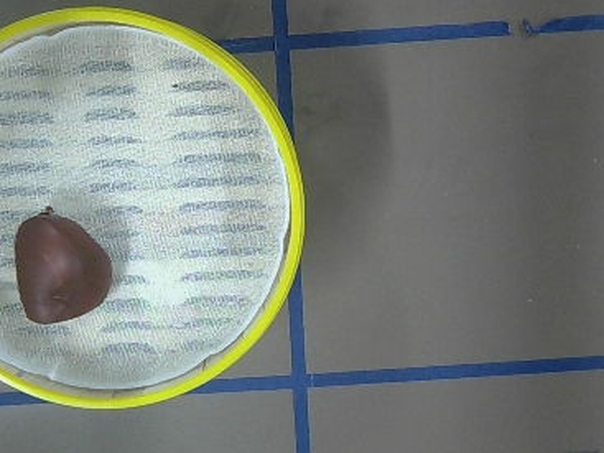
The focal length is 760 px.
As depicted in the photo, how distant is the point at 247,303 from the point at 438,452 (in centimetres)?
20.5

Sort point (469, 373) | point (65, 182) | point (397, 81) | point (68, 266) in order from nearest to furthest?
1. point (68, 266)
2. point (65, 182)
3. point (397, 81)
4. point (469, 373)

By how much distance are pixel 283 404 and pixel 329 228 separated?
0.132m

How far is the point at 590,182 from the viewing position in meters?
0.533

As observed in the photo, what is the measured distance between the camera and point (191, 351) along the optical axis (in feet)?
1.501

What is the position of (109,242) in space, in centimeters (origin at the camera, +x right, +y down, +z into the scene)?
(-11.6, 1.0, 45.4)

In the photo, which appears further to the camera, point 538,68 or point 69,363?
point 538,68

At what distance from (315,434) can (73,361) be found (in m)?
0.193

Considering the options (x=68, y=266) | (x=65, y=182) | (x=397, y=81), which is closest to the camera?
(x=68, y=266)

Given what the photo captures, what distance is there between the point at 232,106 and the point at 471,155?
182mm

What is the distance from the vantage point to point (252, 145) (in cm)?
44.4

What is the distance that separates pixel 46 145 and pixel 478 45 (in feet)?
0.948

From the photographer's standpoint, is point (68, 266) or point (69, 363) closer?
point (68, 266)

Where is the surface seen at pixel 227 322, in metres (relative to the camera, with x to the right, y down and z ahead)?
(-0.044, 0.057, 0.458)

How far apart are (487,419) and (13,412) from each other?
1.122 feet

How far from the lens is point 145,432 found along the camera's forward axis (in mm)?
554

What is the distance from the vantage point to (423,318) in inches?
21.52

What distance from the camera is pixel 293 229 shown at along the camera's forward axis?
429 mm

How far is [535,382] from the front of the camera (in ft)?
1.828

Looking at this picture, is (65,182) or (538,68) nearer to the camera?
(65,182)

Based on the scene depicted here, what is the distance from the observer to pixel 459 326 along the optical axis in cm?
54.8

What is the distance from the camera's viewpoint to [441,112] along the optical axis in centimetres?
52.2

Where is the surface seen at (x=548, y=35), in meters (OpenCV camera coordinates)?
(0.167, -0.129, 0.515)
